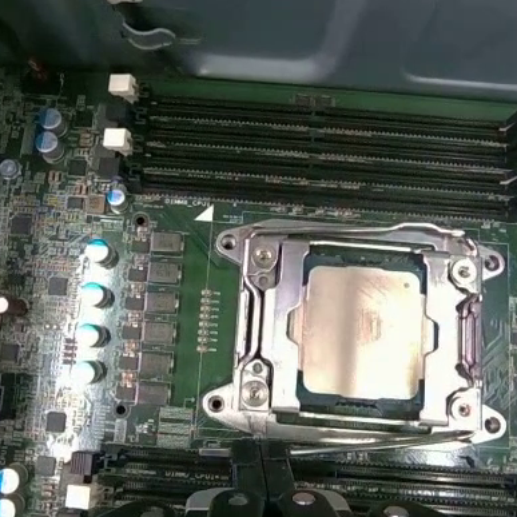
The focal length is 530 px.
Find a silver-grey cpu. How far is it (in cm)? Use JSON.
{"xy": [362, 327], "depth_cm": 17.6}
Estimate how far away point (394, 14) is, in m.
0.158
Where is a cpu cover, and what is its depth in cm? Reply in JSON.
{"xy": [262, 322], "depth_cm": 17.9}
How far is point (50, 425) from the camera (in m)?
0.177
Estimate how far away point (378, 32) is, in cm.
16.9
